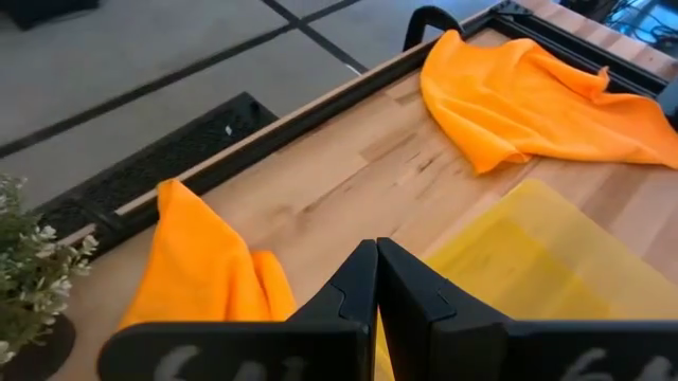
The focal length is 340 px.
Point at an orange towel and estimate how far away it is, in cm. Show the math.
Location: (519, 107)
Edges: (425, 102), (655, 102)
Size in the image = 655 - 425 = 230 px
Real size ≈ 34.2 cm
Depth = focal length * real size / size in the image = 340 * 34.2 / 230 = 50.6 cm
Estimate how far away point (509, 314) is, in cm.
35.5
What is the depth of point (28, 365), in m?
0.292
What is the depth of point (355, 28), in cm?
213.4
